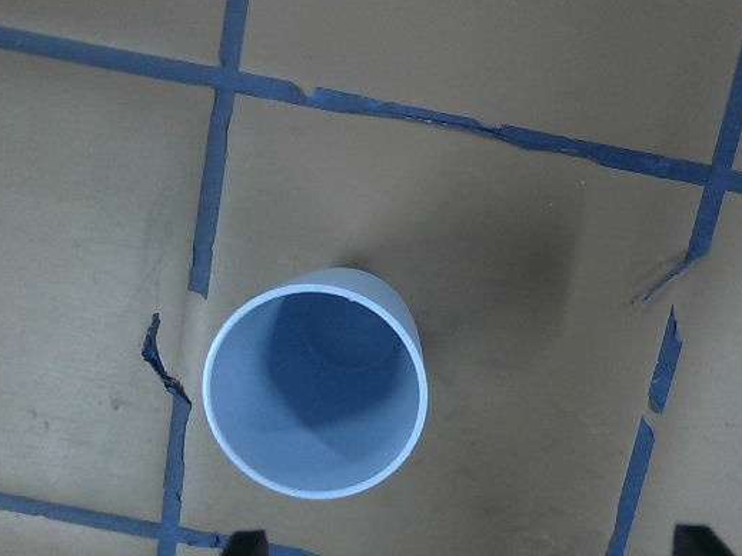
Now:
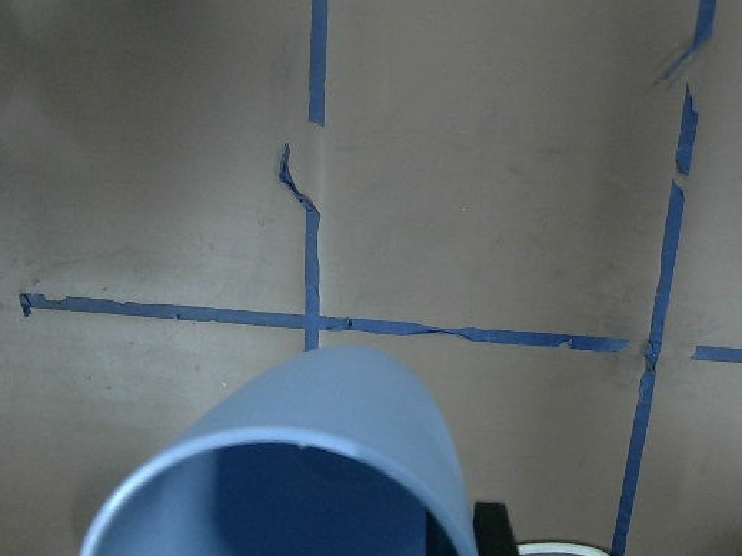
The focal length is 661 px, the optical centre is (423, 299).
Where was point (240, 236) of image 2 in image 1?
[86, 418]
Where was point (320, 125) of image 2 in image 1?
[203, 296]
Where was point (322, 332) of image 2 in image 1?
[181, 546]
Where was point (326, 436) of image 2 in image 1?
out of view
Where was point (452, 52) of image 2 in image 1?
[381, 230]
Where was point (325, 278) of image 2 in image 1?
[190, 482]
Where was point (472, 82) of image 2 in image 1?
[403, 269]
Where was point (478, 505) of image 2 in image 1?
on the gripper
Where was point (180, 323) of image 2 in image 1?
out of view
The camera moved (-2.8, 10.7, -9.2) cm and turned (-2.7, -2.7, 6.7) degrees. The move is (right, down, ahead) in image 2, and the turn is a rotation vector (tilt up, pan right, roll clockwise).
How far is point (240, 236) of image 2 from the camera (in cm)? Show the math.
In image 1: (86, 418)
Lens distortion: small
Corrected for the turn = (86, 418) rotated by (2.7, 2.7, -6.7) degrees = (141, 419)
Disparity in y = 419 - 236 = 183 px
Pixels from centre = 419 - 299 = 120 px
Depth = (focal length · move down - pixels from centre · move ahead) / disparity = (661 · 10.7 - 120 · (-9.2)) / 183 = (7072.7 - (-1104)) / 183 = 8176.7 / 183 = 44.7 cm
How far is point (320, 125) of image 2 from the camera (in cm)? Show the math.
In image 1: (203, 296)
Lens distortion: small
Corrected for the turn = (203, 296) rotated by (2.7, 2.7, -6.7) degrees = (236, 289)
Disparity in y = 289 - 125 = 164 px
Pixels from centre = 289 - 299 = -10 px
Depth = (focal length · move down - pixels from centre · move ahead) / disparity = (661 · 10.7 - (-10) · (-9.2)) / 164 = (7072.7 - 92) / 164 = 6980.7 / 164 = 42.6 cm
